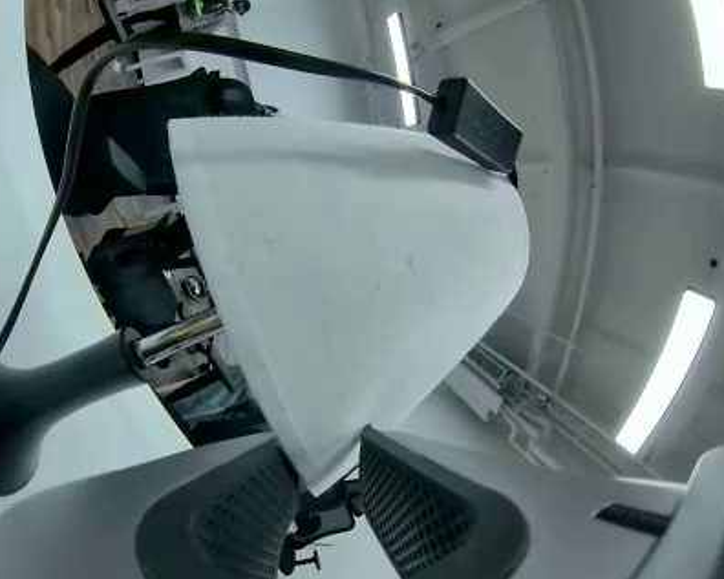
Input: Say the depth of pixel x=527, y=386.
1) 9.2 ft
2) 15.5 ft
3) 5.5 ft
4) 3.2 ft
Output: 1
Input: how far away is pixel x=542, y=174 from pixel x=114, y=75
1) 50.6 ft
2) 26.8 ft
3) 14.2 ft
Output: 3
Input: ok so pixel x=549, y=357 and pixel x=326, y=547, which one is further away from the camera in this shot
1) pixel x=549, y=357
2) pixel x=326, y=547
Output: 1
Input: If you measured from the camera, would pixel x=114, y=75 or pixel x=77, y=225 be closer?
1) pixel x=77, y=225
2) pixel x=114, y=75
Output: 1
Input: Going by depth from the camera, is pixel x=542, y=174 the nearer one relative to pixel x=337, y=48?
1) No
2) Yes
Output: 2
